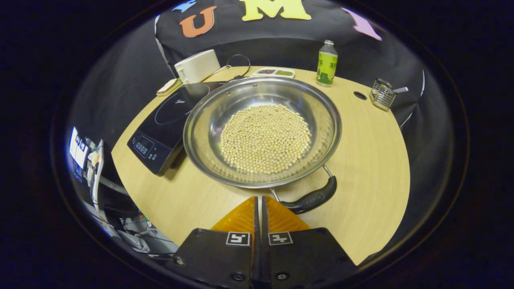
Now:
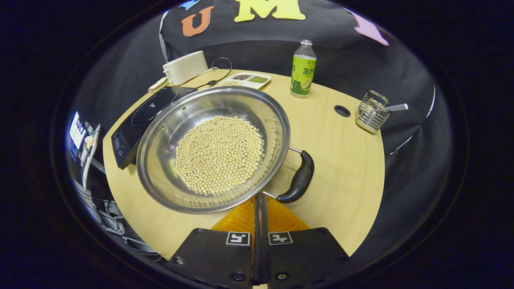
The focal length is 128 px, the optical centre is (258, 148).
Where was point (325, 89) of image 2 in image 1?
[339, 79]
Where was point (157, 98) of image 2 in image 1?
[180, 95]
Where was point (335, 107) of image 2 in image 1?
[354, 93]
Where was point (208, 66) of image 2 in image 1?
[220, 65]
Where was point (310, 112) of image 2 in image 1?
[340, 98]
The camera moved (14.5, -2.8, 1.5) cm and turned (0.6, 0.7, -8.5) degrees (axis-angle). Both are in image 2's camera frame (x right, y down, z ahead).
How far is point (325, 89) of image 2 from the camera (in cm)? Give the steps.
In image 1: (339, 79)
Lens distortion: too large to triangulate
Estimated depth ≈ 39.8 cm
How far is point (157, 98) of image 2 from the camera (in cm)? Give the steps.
In image 1: (180, 95)
Lens distortion: too large to triangulate
Estimated depth ≈ 32.9 cm
